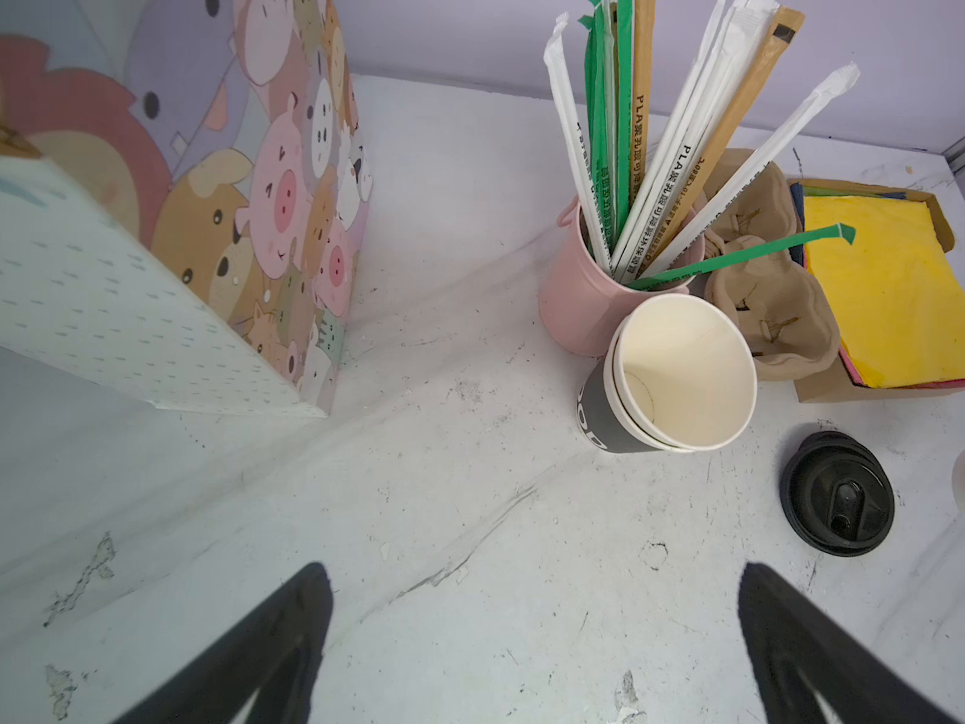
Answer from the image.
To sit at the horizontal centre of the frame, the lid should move left.
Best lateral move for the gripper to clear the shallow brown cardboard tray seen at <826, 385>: left.
